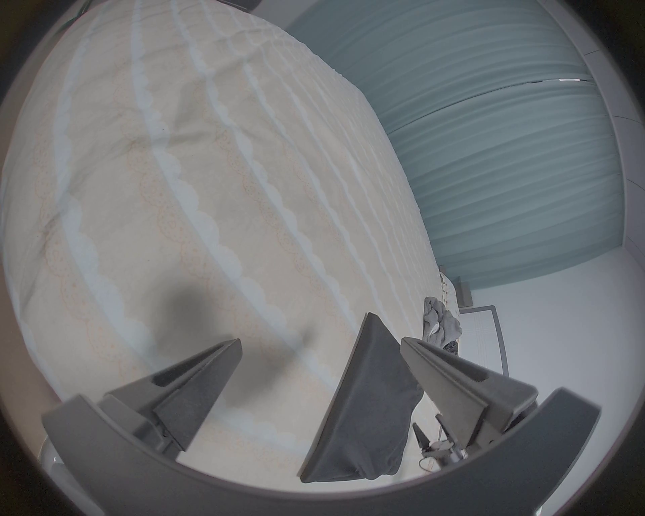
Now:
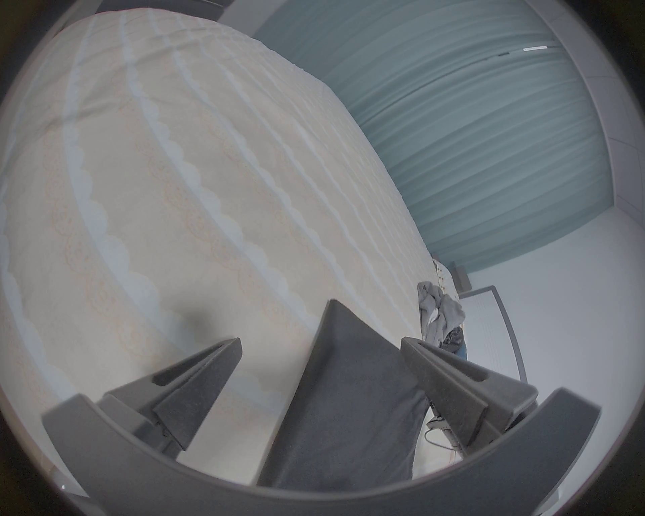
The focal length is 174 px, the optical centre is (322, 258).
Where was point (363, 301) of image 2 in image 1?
[386, 315]
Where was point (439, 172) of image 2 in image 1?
[458, 190]
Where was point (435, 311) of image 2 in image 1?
[437, 325]
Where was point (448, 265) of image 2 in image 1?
[454, 280]
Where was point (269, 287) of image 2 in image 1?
[339, 306]
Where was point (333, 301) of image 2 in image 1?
[370, 314]
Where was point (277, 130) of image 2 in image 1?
[336, 164]
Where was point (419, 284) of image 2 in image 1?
[426, 299]
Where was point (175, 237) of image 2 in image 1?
[289, 275]
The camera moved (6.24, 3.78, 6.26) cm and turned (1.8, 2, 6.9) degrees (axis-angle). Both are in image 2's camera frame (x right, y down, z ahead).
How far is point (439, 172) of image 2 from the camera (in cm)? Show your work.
In image 1: (458, 190)
Lens distortion: too large to triangulate
Estimated depth: about 112.3 cm
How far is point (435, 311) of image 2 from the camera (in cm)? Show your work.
In image 1: (437, 325)
Lens distortion: too large to triangulate
Estimated depth: about 45.4 cm
